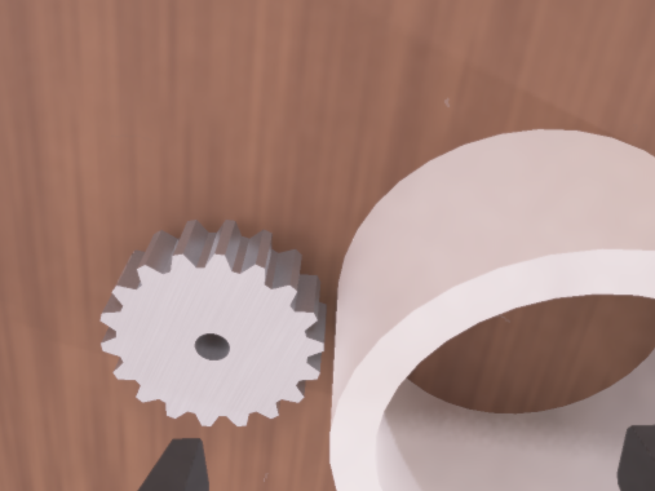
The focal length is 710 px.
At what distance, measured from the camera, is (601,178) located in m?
0.132

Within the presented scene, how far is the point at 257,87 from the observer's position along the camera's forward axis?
150 millimetres

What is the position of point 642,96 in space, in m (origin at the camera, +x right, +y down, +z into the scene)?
(0.066, -0.031, 0.147)

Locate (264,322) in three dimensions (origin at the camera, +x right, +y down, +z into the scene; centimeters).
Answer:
(-1.4, 1.8, 16.5)

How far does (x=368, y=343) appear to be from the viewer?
0.127 m

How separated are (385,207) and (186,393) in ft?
0.224

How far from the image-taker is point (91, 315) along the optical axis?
0.185 meters

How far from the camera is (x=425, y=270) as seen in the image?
4.96 inches

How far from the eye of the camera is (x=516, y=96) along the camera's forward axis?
14.8 centimetres

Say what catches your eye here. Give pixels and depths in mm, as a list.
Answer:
- gear (226, 304): 162 mm

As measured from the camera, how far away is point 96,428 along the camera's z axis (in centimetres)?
20.7

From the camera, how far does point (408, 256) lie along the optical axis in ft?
0.438

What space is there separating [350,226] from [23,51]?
80 mm

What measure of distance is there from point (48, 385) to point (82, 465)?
0.032 meters
